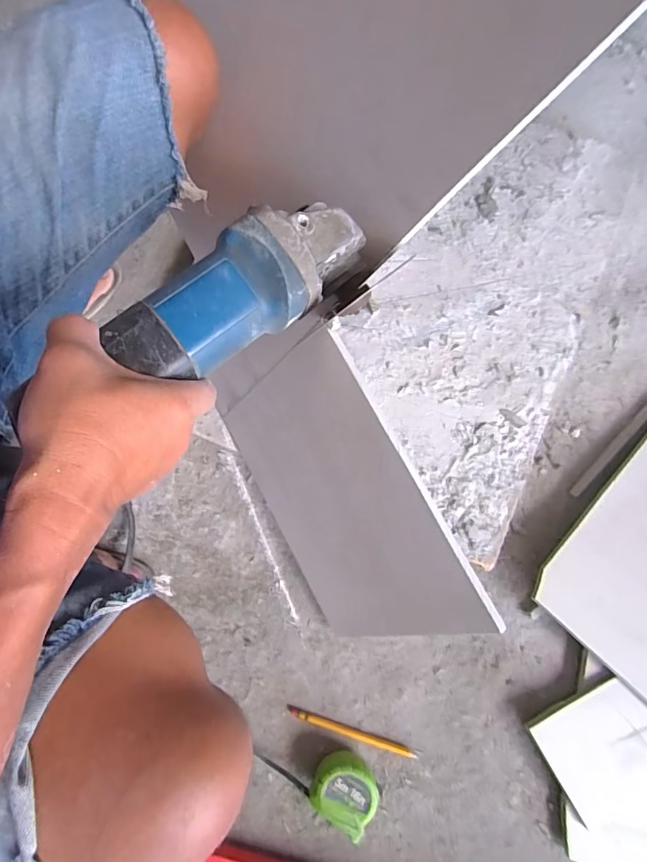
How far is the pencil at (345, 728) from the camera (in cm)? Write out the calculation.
Edge pixels: (288, 711), (417, 755)
Real size across the line of sight ≈ 15.2 cm
Apparent size = √((417 - 288)² + (755 - 711)²) = 136 px
Focal length ≈ 460 px
Depth = focal length · real size / apparent size = 460 · 15.2 / 136 = 51.4 cm
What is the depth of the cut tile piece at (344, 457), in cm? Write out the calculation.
Edge pixels: (267, 337), (444, 634)
Real size across the line of sight ≈ 34.9 cm
Apparent size = √((444 - 267)² + (634 - 337)²) = 346 px
Depth = focal length · real size / apparent size = 460 · 34.9 / 346 = 46.4 cm
